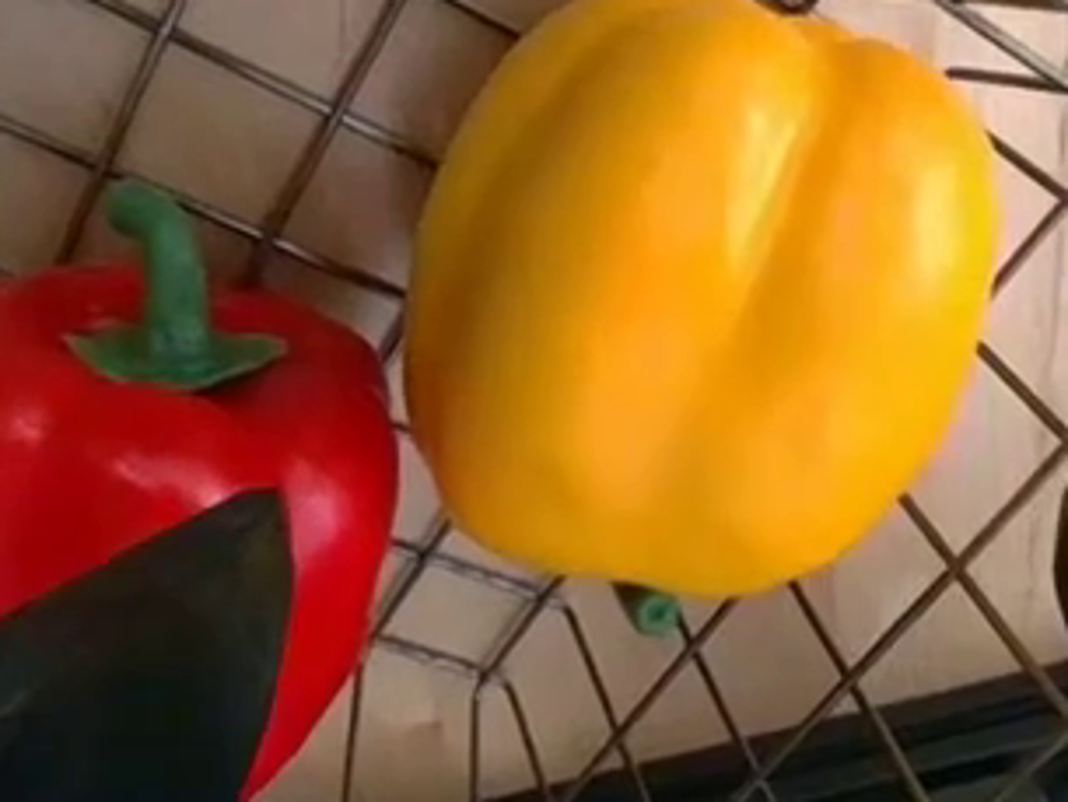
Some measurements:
* **the yellow pepper measured width:** 0.075 metres.
* **the yellow pepper distance from lens:** 0.133 metres.
